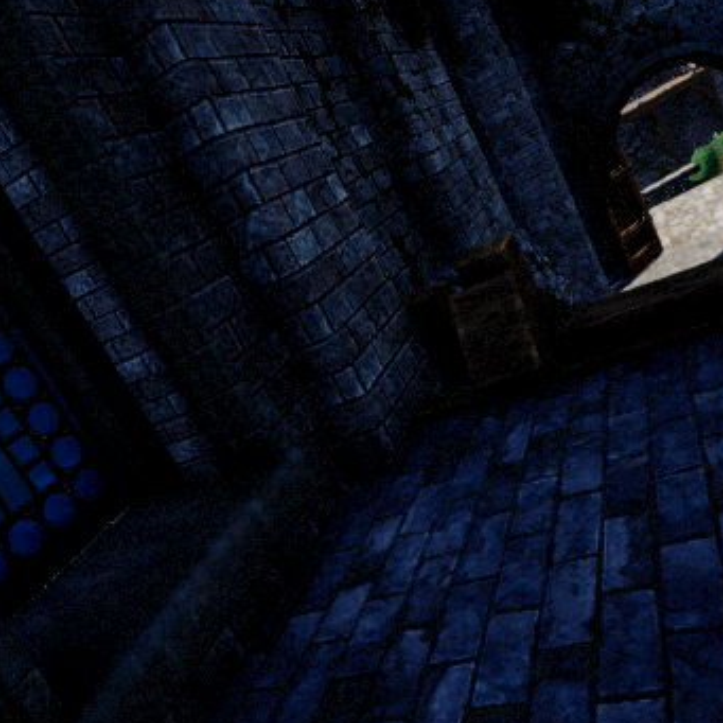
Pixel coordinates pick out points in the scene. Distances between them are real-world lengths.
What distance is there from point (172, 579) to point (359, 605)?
756 millimetres

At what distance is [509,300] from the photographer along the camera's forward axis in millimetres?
3373

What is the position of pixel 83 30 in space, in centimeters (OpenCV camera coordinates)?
(-125, -150, 308)

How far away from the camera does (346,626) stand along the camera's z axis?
2.62 meters

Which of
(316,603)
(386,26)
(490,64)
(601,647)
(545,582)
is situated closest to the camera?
(601,647)

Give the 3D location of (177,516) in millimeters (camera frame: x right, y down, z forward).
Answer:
(-716, 599, 2753)

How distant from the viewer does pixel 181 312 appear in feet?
8.84

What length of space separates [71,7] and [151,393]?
5.87 feet

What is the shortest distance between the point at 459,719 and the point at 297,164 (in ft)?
9.39

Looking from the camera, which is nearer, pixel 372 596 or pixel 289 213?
pixel 372 596

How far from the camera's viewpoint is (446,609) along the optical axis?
7.90 feet

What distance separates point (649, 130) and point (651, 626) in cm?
3730

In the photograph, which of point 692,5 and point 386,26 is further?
point 692,5

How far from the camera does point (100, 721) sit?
6.16ft

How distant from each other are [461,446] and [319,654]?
4.37ft

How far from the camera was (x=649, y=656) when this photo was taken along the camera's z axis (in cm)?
181

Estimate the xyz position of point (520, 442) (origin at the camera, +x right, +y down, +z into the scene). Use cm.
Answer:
(77, 38, 324)

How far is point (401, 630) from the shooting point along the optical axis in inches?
95.6

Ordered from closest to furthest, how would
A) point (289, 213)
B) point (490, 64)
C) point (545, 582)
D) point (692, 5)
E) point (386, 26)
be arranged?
point (545, 582) → point (289, 213) → point (386, 26) → point (490, 64) → point (692, 5)

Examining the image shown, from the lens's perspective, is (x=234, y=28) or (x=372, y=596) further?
(x=234, y=28)

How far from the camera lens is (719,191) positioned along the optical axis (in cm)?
1661

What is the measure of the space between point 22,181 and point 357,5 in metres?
3.94

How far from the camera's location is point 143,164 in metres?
3.14
